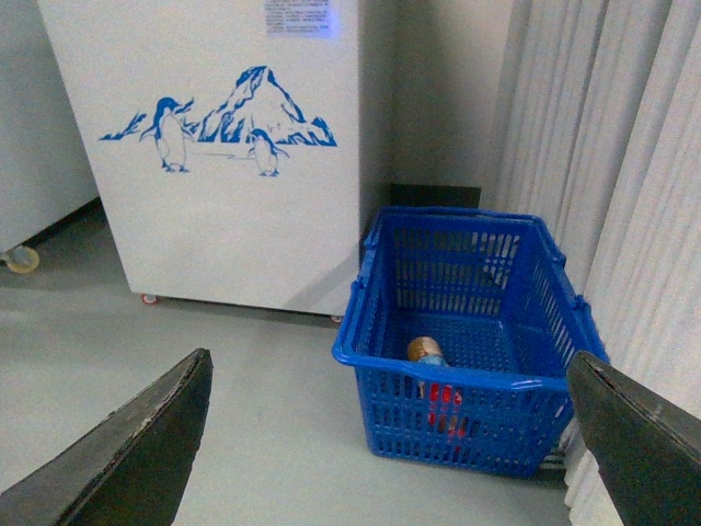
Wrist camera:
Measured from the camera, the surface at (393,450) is six hundred fifty-six millimetres away.
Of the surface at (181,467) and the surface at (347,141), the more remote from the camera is the surface at (347,141).
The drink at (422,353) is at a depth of seven hundred seventy millimetres.
